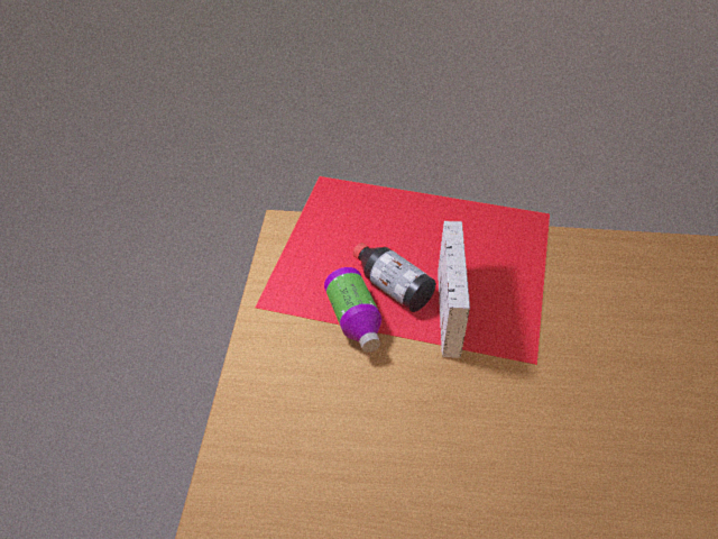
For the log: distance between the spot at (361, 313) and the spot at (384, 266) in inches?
5
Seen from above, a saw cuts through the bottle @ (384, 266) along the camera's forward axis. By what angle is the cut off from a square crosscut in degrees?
46
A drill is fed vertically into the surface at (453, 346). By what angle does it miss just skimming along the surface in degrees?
0
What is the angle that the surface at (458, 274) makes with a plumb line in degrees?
90
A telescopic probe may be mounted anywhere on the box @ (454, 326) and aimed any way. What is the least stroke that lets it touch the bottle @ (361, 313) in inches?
4
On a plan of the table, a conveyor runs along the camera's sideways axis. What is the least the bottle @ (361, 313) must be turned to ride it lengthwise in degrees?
71
